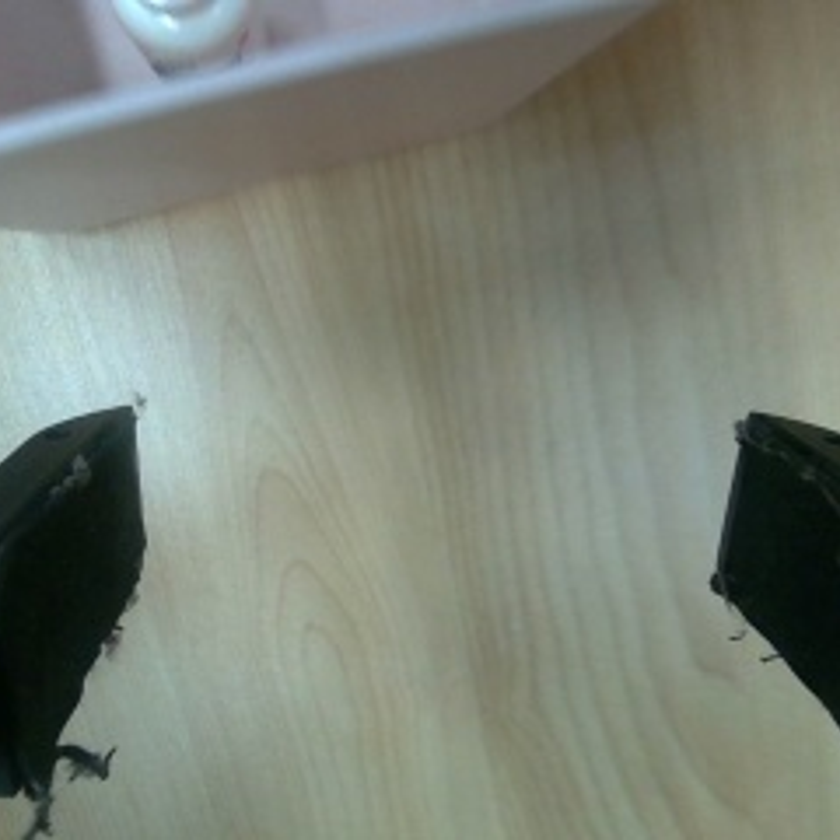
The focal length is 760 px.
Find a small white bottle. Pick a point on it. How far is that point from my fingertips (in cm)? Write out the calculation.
Where the fingertips would meet: pixel (416, 463), depth: about 11.2 cm
Small white bottle: pixel (183, 40), depth: about 15.5 cm
Forward = object depth - fingertip depth = 15.5 - 11.2 = 4.3 cm
Right of the fingertips: about -4.4 cm
Down from the fingertips: about -8.4 cm
Distance = sqrt(forward^2 + right^2 + down^2) = sqrt(4.3^2 + (-4.4)^2 + (-8.4)^2) = 10.4 cm
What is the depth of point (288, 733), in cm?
24.1
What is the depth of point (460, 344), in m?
0.222
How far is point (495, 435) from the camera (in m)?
0.227
